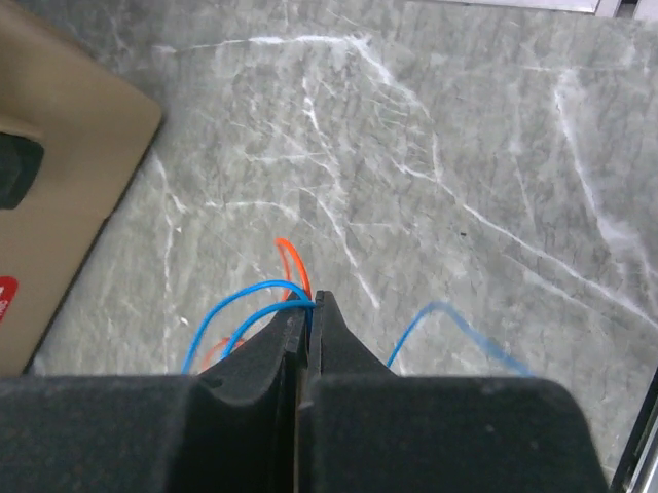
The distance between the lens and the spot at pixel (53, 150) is 30.5 cm.
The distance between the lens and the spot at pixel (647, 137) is 21.9 cm.
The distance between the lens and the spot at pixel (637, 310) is 21.2 cm.
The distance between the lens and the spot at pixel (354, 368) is 8.2 cm.
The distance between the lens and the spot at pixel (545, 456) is 3.0 cm.
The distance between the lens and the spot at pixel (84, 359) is 38.5 cm.
